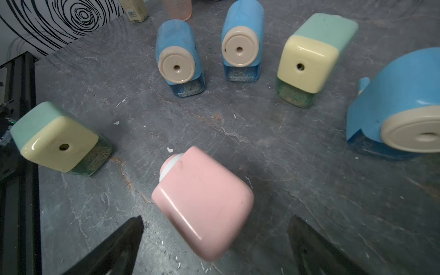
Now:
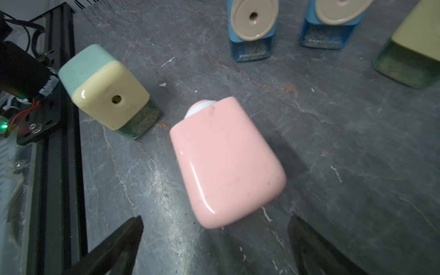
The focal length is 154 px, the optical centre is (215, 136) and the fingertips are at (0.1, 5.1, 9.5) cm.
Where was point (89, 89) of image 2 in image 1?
[37, 143]
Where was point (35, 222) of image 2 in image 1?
out of view
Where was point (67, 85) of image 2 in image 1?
[17, 141]
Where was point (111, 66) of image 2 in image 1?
[57, 121]
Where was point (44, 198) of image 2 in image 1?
[0, 245]
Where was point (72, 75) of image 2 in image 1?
[21, 132]
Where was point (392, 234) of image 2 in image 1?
[285, 223]
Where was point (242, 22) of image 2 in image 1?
[169, 72]
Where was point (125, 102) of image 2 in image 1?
[73, 147]
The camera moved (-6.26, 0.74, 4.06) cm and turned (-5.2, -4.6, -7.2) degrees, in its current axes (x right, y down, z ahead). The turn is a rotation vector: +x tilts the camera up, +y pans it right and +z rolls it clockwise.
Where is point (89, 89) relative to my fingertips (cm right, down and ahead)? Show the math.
In image 1: (37, 143)
Lens distortion: small
Without the rotation = (37, 143) rotated by (5.2, 4.6, 7.2) degrees = (64, 109)
Disparity in x = 64 − 89 = -25 px
Pixels from centre = 64 − 215 = -151 px
Depth = (focal length × move right − pixels from centre × move ahead) ÷ disparity = (154 × (-6.26) − (-151) × 4.06) ÷ (-25) = (-964.04 − (-613.06)) ÷ (-25) = -350.98 ÷ (-25) = 14.0 cm
Right of the camera ≈ -11.5 cm
Down from the camera ≈ -4.0 cm
From the fingertips = (right, down, depth) − fingertips = (-11.5, -4.0, 14.0) − (0.1, 5.1, 9.5) = (-11.6, -9.1, 4.5) cm
Between the fingers? no
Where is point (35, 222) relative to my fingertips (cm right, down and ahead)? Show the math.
In image 1: out of view, so can't triangulate
Estimated depth ≈ 17.5 cm
Right of the camera ≈ -20.5 cm
Down from the camera ≈ 9.2 cm
From the fingertips = (right, down, depth) − fingertips = (-20.5, 9.2, 17.5) − (0.1, 5.1, 9.5) = (-20.6, 4.1, 8.0) cm
Between the fingers? no
